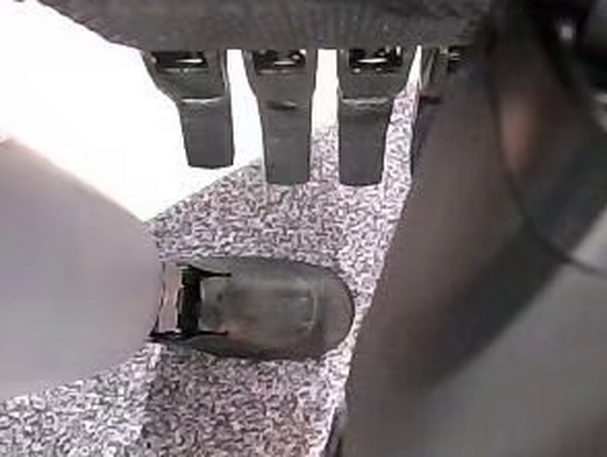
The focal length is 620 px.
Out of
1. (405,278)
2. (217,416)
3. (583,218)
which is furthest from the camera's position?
(217,416)

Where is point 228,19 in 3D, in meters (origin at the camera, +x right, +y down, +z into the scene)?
(-0.009, -0.026, 0.076)

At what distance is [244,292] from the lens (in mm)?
423

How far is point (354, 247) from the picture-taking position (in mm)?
466

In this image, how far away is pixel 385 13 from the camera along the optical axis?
0.230 ft

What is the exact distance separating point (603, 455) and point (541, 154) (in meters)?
0.033

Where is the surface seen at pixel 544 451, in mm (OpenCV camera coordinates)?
(25, 23, 65)

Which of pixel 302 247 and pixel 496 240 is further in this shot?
pixel 302 247

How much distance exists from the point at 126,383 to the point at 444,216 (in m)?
0.432

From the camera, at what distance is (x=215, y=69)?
0.133 metres

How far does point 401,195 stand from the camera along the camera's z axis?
0.467 metres

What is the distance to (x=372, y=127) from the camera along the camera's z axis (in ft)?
0.584

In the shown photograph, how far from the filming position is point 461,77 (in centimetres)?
6.8

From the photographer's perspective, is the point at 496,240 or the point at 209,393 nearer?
the point at 496,240

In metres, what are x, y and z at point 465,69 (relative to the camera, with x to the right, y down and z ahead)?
(0.018, -0.018, 0.068)

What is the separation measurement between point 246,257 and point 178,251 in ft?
0.177

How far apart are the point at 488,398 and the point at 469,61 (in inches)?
1.40

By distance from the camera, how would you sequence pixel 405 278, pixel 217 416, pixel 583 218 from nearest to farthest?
1. pixel 583 218
2. pixel 405 278
3. pixel 217 416

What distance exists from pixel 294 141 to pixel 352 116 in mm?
18

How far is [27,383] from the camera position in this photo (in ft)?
0.552

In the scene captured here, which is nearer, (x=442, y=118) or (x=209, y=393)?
(x=442, y=118)

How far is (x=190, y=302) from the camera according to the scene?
407 mm
